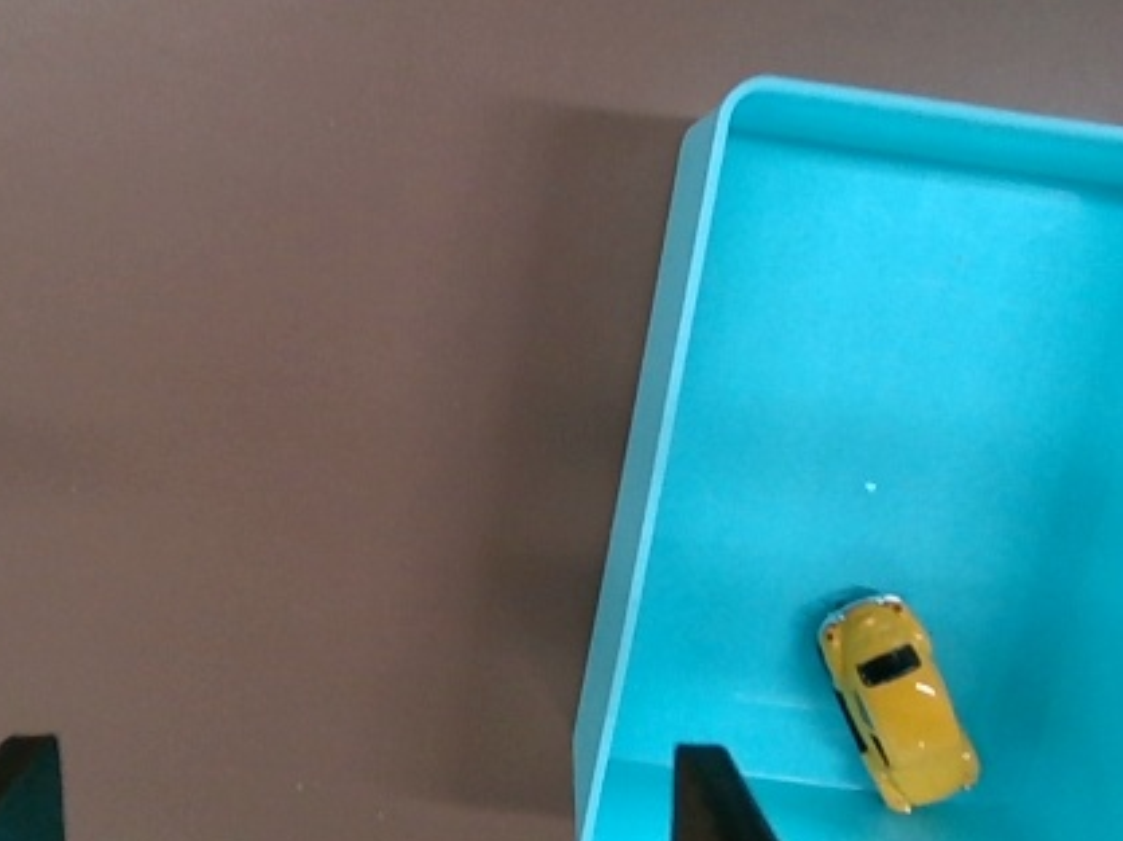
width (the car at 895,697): 45 mm
